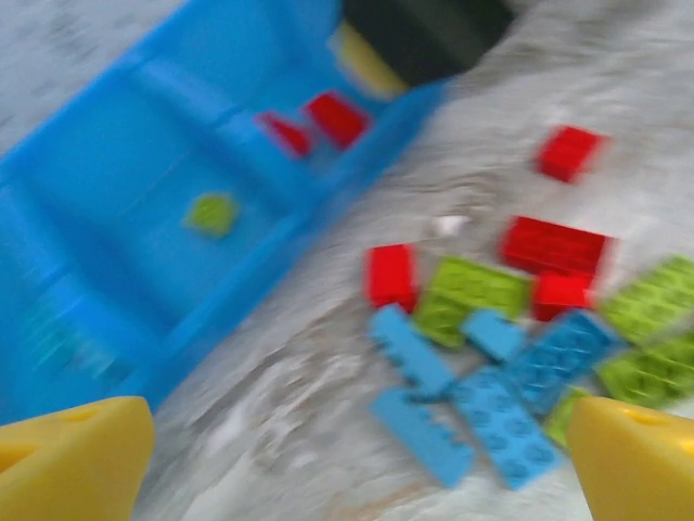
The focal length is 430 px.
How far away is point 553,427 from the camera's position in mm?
233

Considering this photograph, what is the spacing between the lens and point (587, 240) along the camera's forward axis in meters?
0.275

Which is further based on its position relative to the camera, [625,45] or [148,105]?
[148,105]

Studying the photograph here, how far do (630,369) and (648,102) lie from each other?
0.224 m

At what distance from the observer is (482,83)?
1.285ft

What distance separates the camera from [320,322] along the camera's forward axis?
0.327 m

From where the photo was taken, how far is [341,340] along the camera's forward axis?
12.43 inches

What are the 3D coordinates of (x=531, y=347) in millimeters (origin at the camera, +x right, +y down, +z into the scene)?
(108, 52, 255)

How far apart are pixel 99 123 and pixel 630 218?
1.465 feet

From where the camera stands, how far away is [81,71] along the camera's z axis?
0.480 metres

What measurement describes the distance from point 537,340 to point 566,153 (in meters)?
0.149

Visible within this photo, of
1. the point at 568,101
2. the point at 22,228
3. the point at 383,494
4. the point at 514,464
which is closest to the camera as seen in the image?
the point at 514,464

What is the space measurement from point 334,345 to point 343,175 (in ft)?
0.414

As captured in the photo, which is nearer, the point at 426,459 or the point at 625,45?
the point at 426,459

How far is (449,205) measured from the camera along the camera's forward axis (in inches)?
13.46

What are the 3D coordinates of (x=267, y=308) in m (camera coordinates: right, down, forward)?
(-0.069, 0.039, 0.346)

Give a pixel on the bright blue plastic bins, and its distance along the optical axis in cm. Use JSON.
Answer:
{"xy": [130, 218], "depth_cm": 43.9}

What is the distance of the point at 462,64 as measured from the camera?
0.147m
